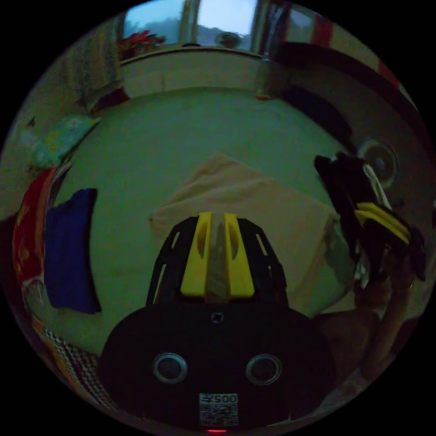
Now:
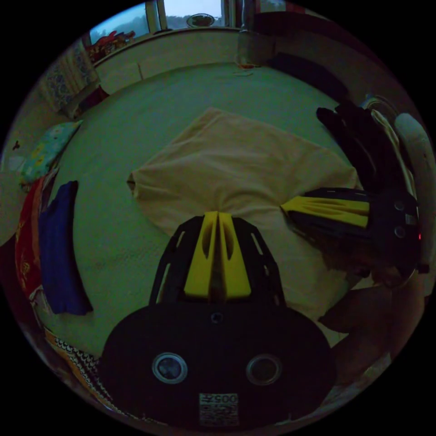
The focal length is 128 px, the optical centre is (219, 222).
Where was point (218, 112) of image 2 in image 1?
[225, 156]
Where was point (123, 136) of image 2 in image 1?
[137, 158]
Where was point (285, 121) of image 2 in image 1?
[280, 168]
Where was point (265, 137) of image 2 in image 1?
[261, 187]
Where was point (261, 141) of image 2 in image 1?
[257, 190]
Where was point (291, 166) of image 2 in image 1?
[277, 215]
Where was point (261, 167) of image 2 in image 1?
[253, 215]
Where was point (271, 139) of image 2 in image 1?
[265, 189]
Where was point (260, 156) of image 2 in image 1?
[254, 205]
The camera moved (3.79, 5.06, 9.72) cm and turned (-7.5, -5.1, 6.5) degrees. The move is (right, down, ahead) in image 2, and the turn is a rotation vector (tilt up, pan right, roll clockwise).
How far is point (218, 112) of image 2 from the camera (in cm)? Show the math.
In image 1: (225, 156)
Lens distortion: too large to triangulate
Estimated depth ≈ 37.9 cm
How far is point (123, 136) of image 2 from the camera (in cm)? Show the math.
In image 1: (137, 158)
Lens distortion: too large to triangulate
Estimated depth ≈ 38.1 cm
